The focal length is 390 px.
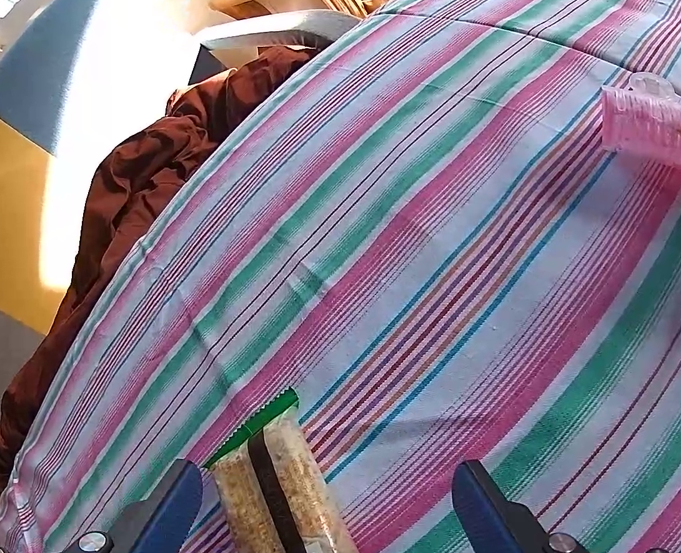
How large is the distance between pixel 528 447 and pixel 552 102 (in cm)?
19.4

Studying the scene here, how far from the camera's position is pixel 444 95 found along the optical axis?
0.758 ft

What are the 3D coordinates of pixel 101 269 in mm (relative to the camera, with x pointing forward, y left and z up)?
(355, 253, 19)

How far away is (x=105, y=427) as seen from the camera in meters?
0.241

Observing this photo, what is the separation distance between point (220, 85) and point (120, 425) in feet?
1.516

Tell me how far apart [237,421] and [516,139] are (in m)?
0.216

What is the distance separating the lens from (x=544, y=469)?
112mm

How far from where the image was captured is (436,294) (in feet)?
0.555

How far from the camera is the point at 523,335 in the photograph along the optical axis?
0.142 metres

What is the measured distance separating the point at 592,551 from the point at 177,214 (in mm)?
355

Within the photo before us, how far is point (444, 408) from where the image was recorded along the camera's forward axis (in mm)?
143

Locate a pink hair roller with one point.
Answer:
(653, 128)

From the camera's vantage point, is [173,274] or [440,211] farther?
[173,274]

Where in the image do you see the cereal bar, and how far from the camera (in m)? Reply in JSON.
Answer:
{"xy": [291, 521], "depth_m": 0.126}

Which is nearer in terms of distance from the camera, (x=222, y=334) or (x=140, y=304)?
(x=222, y=334)

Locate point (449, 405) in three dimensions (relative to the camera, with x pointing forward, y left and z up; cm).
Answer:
(14.3, -4.4, -5.0)

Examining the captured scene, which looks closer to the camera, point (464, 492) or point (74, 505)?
point (464, 492)

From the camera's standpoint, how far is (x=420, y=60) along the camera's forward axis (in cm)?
26.2

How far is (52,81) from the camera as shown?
55.9 centimetres
